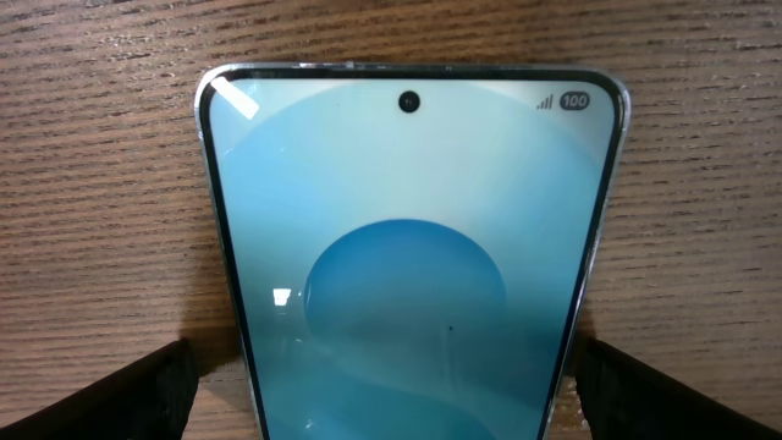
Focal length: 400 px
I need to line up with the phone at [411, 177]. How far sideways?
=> Right 0.2 in
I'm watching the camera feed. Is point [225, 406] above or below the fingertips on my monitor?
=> Below
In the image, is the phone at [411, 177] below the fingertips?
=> No
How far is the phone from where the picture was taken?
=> Around 2.9 in
